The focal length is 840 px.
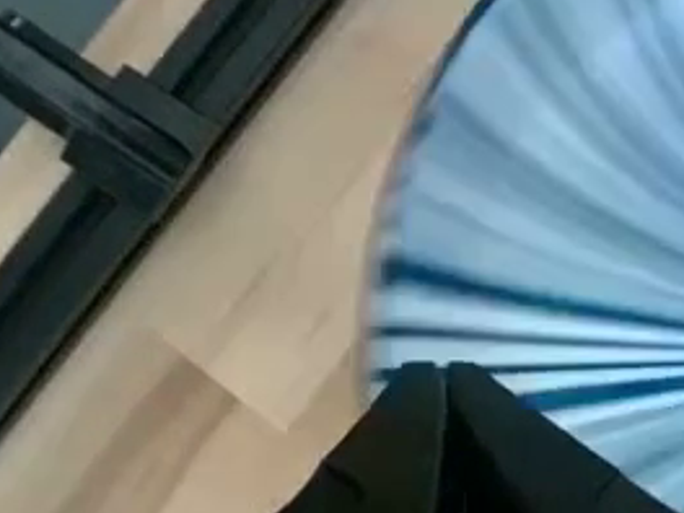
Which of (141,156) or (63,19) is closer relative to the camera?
(141,156)

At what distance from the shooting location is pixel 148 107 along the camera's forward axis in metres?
0.189

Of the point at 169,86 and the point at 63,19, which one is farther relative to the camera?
the point at 63,19

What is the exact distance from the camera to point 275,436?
203 mm

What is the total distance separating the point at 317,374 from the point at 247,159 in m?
0.057

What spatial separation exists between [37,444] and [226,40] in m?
0.109

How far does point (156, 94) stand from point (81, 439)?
0.283ft

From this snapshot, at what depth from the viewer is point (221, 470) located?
0.203 metres

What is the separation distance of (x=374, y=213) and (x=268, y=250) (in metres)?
0.028

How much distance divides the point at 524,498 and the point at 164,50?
16.8cm

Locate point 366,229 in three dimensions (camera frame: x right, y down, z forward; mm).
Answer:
(6, -7, 208)

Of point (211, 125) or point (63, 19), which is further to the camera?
point (63, 19)

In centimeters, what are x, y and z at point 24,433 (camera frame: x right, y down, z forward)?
(-7.9, 4.4, 20.7)

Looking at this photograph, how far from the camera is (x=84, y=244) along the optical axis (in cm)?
19.5

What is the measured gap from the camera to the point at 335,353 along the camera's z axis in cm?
20.5

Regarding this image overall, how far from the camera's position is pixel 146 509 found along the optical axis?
0.203 m

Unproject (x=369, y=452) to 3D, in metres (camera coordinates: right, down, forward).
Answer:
(0.003, 0.018, 0.078)

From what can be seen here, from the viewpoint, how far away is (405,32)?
8.42 inches

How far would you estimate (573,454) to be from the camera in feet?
0.254

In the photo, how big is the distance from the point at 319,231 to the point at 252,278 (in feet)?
0.067

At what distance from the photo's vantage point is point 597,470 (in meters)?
0.074
